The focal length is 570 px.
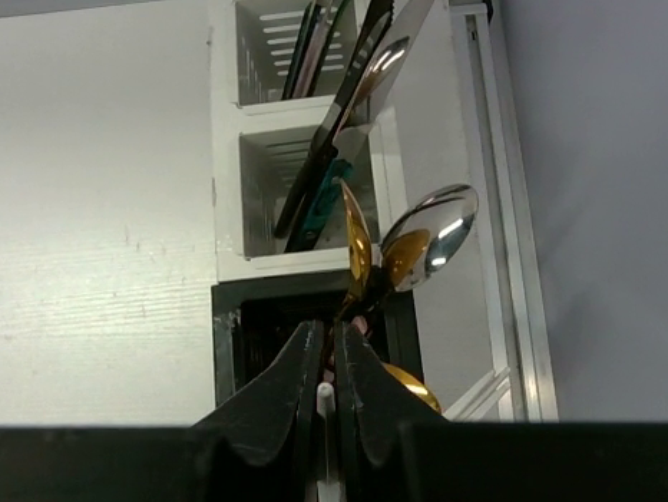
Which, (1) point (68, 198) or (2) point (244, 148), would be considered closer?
(2) point (244, 148)

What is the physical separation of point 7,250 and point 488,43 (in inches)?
17.50

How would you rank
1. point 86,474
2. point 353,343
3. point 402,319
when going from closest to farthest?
point 86,474 < point 353,343 < point 402,319

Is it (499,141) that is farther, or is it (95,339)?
(499,141)

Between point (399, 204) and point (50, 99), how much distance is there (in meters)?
0.355

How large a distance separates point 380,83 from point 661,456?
10.84 inches

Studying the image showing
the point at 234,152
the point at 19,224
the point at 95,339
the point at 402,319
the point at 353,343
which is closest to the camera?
the point at 353,343

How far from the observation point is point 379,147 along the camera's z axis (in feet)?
1.034

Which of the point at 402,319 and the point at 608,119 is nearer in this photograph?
the point at 402,319

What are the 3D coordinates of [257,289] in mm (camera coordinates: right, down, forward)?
(-41, 20, 299)

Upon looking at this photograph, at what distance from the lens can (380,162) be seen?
31.3 cm

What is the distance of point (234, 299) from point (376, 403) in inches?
8.59

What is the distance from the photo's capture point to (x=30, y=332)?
438 mm

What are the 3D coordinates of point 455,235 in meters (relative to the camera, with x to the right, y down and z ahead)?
(0.055, -0.007, 0.260)

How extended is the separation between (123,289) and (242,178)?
181 mm

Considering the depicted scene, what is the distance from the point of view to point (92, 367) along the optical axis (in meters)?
0.427

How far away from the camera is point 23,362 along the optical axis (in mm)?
432

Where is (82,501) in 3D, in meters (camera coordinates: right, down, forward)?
(-0.014, 0.014, 0.031)

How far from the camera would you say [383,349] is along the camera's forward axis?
297mm

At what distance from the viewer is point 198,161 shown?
0.466 m

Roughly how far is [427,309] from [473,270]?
0.048 meters

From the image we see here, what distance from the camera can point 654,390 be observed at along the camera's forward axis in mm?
308

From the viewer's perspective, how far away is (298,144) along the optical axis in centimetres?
34.0
